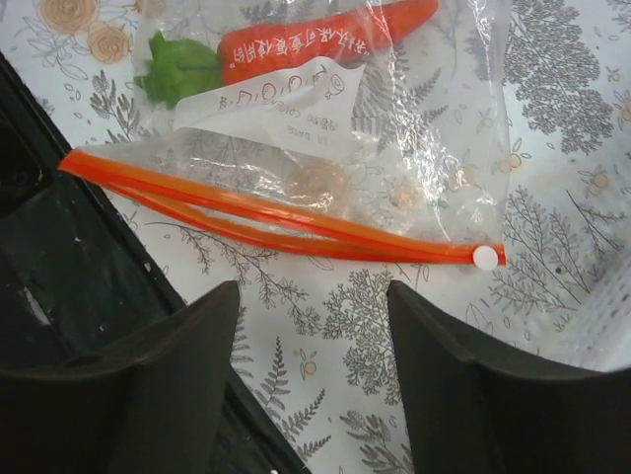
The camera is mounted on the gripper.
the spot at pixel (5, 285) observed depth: 24.3 centimetres
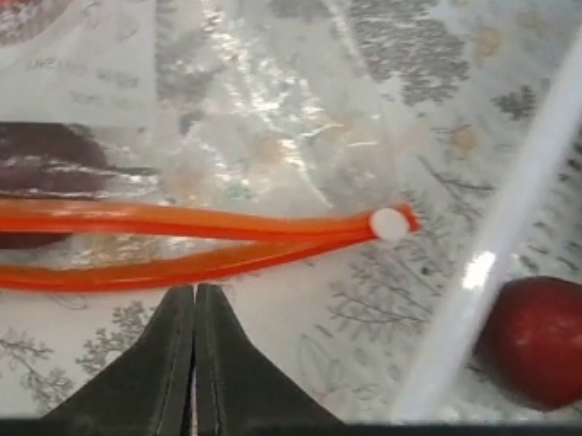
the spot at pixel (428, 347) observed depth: 19.9 centimetres
